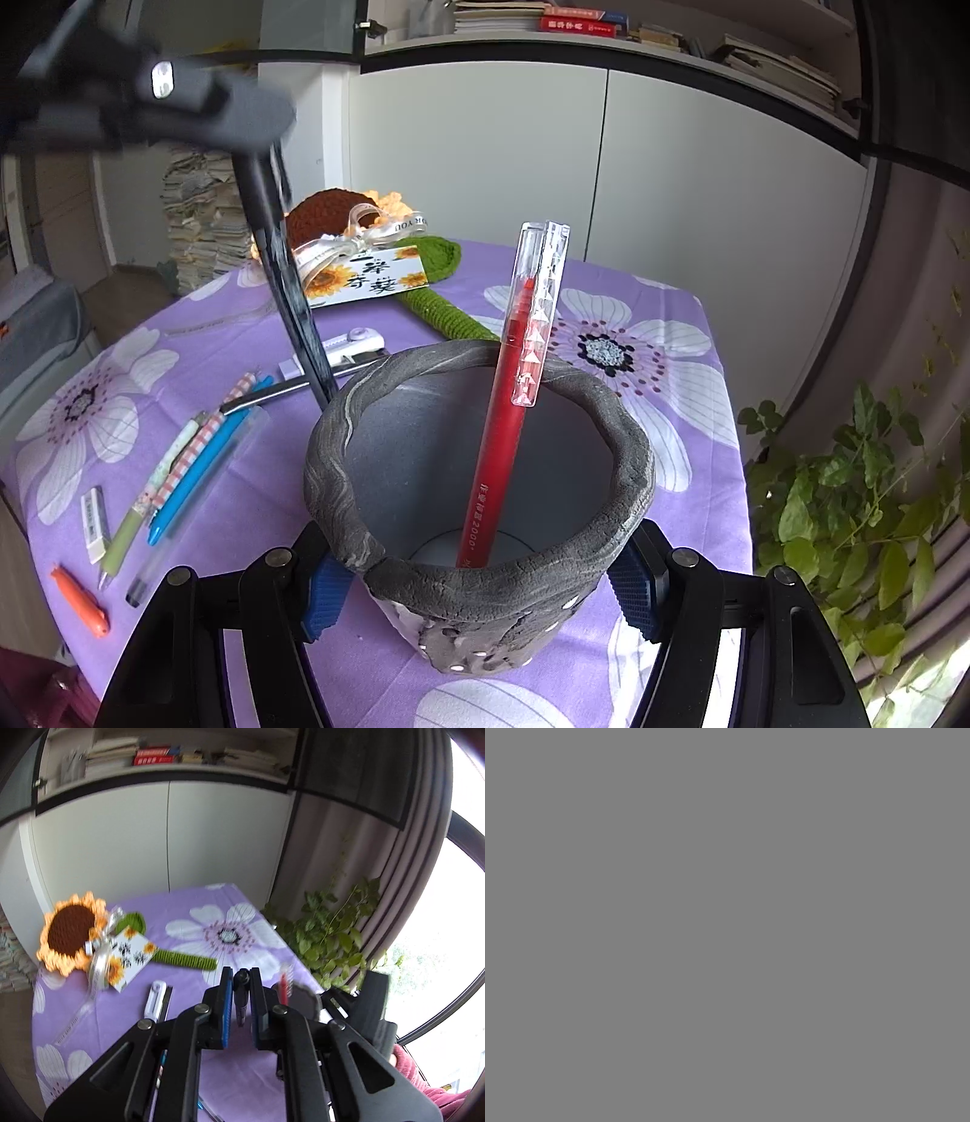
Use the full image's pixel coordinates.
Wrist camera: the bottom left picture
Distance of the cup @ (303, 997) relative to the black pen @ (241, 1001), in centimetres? 12.5cm.
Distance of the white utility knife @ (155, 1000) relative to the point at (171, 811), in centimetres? 57.5cm.
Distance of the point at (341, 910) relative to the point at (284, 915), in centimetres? 43.9cm.
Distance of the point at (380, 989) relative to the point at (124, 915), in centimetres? 43.6cm.
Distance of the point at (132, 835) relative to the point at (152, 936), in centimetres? 39.4cm.
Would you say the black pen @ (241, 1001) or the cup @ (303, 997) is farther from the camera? The cup.
